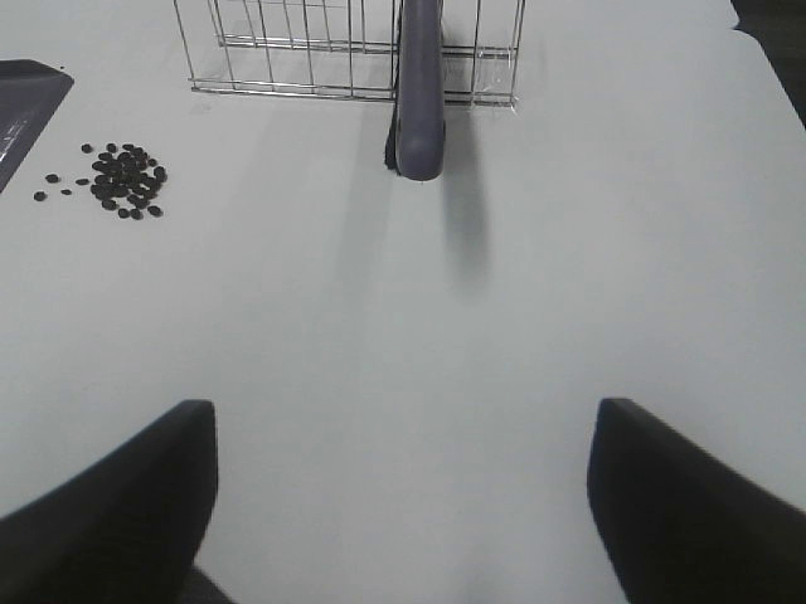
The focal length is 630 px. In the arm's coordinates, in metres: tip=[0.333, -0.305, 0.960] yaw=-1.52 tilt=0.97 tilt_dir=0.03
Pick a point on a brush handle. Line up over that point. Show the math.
Brush handle: at (421, 88)
Going straight down, the gripper lands: below the picture
Error right in the picture ≈ 0.018 m
Error up in the picture ≈ 0.248 m
Picture right, in the arm's axes = (cos(yaw), sin(yaw)) = (cos(-1.52), sin(-1.52)) = (0.051, -0.999)
Picture up, in the arm's axes = (-sin(yaw), cos(yaw)) = (0.999, 0.051)
Move = error right × picture right + error up × picture up = 0.018 × (0.051, -0.999) + 0.248 × (0.999, 0.051) = (0.249, -0.005) m
Target = tip + move = (0.333, -0.305) + (0.249, -0.005) = (0.582, -0.310) m
Length of the move = √(0.249² + (-0.005)²) = 0.249 m
Lined up before moving (within 0.02 m)? 0.249 ≥ 0.02, so no
